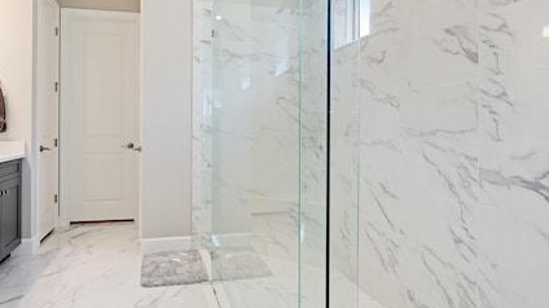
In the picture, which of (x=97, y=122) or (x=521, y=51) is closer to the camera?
(x=521, y=51)

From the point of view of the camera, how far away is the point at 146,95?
3.17 metres

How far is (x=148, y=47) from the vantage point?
316 centimetres

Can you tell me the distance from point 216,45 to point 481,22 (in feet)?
5.29

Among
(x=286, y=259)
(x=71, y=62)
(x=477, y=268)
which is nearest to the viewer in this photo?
(x=286, y=259)

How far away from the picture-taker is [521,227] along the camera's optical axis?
1.48m

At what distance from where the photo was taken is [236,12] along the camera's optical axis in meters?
2.04

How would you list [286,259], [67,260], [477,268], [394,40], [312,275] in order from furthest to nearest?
[67,260], [394,40], [477,268], [286,259], [312,275]

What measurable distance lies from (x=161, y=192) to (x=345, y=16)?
8.44 feet

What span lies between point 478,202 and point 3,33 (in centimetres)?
342

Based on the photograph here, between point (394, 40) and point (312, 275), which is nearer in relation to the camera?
point (312, 275)

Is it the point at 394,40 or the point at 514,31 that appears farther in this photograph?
the point at 394,40

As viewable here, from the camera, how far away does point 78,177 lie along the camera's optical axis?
4.02 metres

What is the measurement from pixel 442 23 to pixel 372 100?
0.60m

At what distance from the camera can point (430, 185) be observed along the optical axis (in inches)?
75.5

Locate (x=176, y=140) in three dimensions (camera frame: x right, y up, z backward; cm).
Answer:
(-83, 12, -327)

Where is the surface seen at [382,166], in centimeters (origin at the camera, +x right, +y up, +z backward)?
(59, -6, -225)

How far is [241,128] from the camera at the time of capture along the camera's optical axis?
2.01 meters

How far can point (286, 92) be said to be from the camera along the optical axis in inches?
52.5

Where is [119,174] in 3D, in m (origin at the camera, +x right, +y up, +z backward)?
(-1.67, -0.21, -4.15)

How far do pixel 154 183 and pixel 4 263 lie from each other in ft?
4.03

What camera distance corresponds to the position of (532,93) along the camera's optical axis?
4.64 feet

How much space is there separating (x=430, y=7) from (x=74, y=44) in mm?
3463
